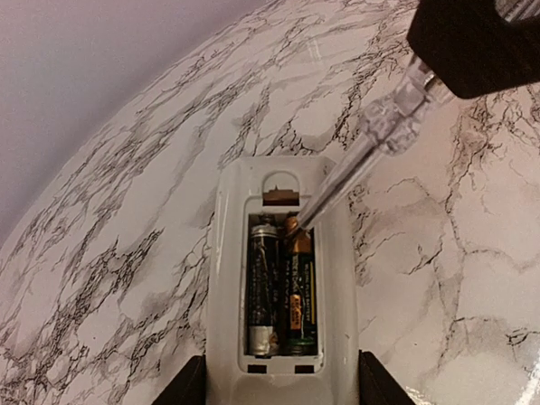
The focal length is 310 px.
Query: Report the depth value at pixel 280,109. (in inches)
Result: About 11.4 inches.
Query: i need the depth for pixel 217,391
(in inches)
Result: About 3.0 inches from the camera.
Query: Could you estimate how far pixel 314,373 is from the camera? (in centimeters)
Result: Its depth is about 7.5 centimeters.
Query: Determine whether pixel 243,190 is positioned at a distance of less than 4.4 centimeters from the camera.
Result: No.
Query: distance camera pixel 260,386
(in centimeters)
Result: Roughly 7.4 centimeters.
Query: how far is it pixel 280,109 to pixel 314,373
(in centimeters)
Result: Estimated: 25.6 centimeters.
